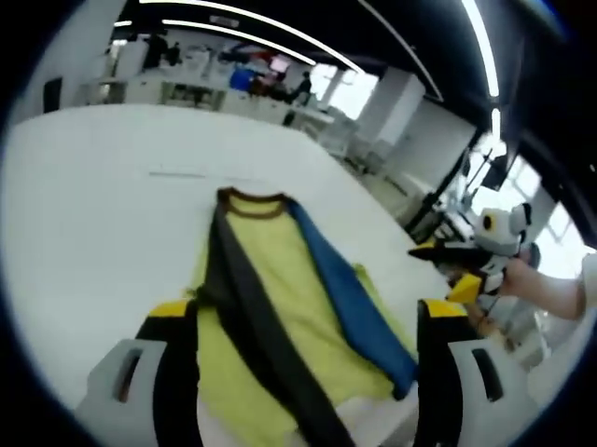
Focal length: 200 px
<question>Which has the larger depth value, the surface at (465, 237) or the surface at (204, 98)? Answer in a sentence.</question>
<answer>Depth comparison of the surface at (465, 237) and the surface at (204, 98): the farther is the surface at (204, 98).</answer>
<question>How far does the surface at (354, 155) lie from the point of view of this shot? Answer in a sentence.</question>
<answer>Relative to the camera, the surface at (354, 155) sits at a depth of 3540 mm.</answer>
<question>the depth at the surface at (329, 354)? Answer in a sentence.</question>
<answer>The camera's distance to the surface at (329, 354) comes out to 211 mm.</answer>
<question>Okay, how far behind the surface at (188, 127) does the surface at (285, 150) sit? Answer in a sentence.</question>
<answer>The surface at (285, 150) is farther from the camera than the surface at (188, 127) by 183 mm.</answer>
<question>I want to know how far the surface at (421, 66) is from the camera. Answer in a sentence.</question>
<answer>Looking through the camera, the surface at (421, 66) is about 2353 mm away.</answer>
